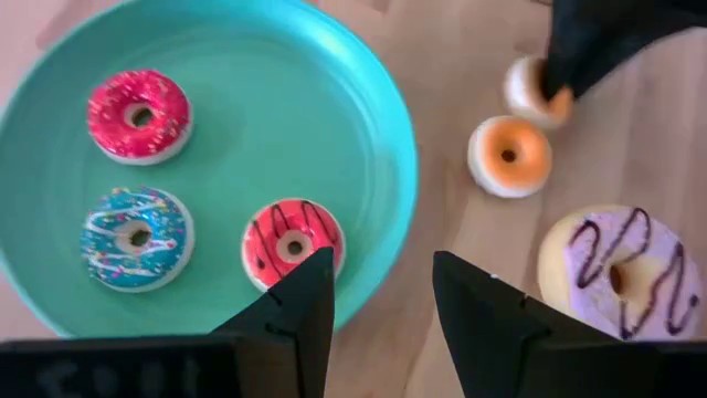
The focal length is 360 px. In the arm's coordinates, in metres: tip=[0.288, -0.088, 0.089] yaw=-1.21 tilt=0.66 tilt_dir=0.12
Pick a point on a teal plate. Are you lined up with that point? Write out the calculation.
Teal plate: at (303, 136)
Going straight down, the gripper lands at: (352, 281)
Gap right in the image ≈ -0.027 m
Gap up in the image ≈ 0.081 m
Image right, in the arm's axes = (cos(yaw), sin(yaw)) = (cos(-1.21), sin(-1.21)) = (0.353, -0.936)
Image up, in the arm's axes = (-sin(yaw), cos(yaw)) = (0.936, 0.353)
Move = gap right × image right + gap up × image up = -0.027 × (0.353, -0.936) + 0.081 × (0.936, 0.353) = (0.066, 0.054) m
Goal = tip + move = (0.288, -0.088) + (0.066, 0.054) = (0.354, -0.034) m
Distance to move = √(0.066² + 0.054²) = 0.085 m
Lined up (within 0.02 m)? 0.085 ≥ 0.02, so no
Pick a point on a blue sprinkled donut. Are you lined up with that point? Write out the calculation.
Blue sprinkled donut: at (138, 227)
Going straight down, the gripper lands at: (352, 281)
Gap right in the image ≈ -0.101 m
Gap up in the image ≈ 0.024 m
Image right, in the arm's axes = (cos(yaw), sin(yaw)) = (cos(-1.21), sin(-1.21)) = (0.353, -0.936)
Image up, in the arm's axes = (-sin(yaw), cos(yaw)) = (0.936, 0.353)
Move = gap right × image right + gap up × image up = -0.101 × (0.353, -0.936) + 0.024 × (0.936, 0.353) = (-0.013, 0.103) m
Goal = tip + move = (0.288, -0.088) + (-0.013, 0.103) = (0.275, 0.015) m
Distance to move = √((-0.013)² + 0.103²) = 0.104 m
Lined up (within 0.02 m)? 0.104 ≥ 0.02, so no
